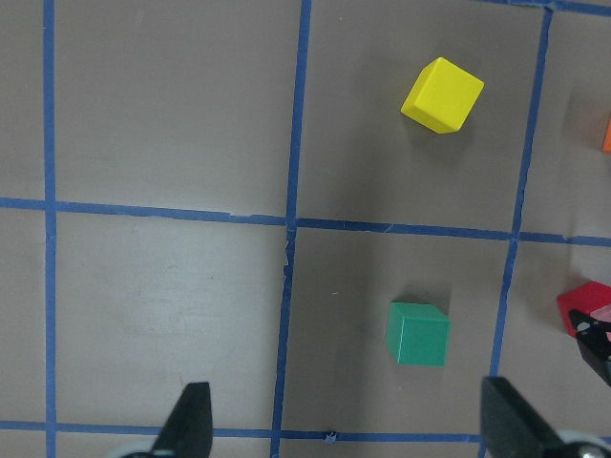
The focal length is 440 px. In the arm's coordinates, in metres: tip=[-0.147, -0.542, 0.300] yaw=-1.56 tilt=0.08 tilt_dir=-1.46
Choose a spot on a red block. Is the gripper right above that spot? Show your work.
Red block: at (590, 296)
Where the gripper would land: (298, 255)
Error right in the picture ≈ 0.302 m
Error up in the picture ≈ -0.049 m
Picture right, in the arm's axes = (cos(yaw), sin(yaw)) = (cos(-1.56), sin(-1.56)) = (0.011, -1.000)
Picture up, in the arm's axes = (-sin(yaw), cos(yaw)) = (1.000, 0.011)
Move = error right × picture right + error up × picture up = 0.302 × (0.011, -1.000) + (-0.049) × (1.000, 0.011) = (-0.046, -0.303) m
Goal = tip + move = (-0.147, -0.542) + (-0.046, -0.303) = (-0.193, -0.845) m
Distance to move = √((-0.046)² + (-0.303)²) = 0.306 m
Lined up (within 0.02 m)? 0.306 ≥ 0.02, so no
